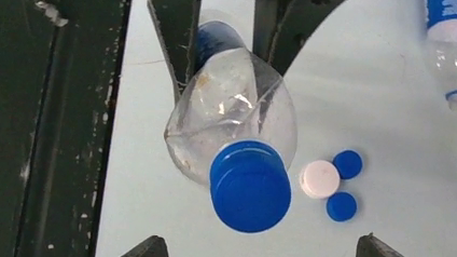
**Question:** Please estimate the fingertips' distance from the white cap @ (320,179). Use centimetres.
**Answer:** Approx. 33.4 centimetres

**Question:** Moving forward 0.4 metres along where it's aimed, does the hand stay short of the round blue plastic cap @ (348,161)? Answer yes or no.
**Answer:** No

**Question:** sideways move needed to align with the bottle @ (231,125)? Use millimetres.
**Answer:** Left 13 millimetres

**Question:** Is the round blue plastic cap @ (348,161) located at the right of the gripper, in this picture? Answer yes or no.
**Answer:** Yes

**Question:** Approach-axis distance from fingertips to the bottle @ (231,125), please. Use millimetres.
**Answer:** Approx. 74 millimetres

